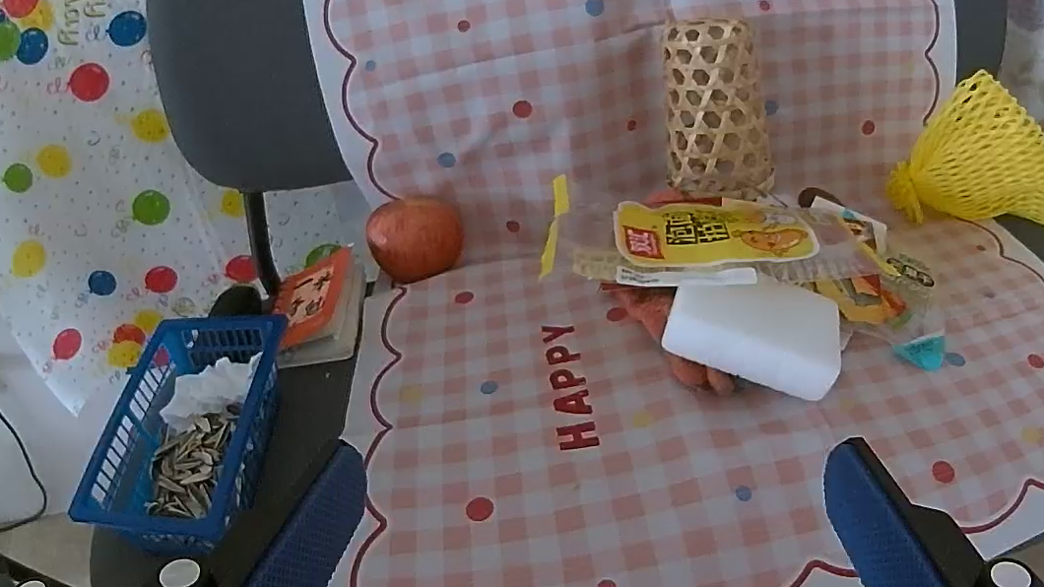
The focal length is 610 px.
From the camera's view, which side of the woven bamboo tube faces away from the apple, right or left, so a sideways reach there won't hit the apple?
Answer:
right
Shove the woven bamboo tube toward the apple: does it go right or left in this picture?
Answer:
left
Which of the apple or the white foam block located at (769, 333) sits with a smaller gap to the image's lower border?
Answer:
the white foam block
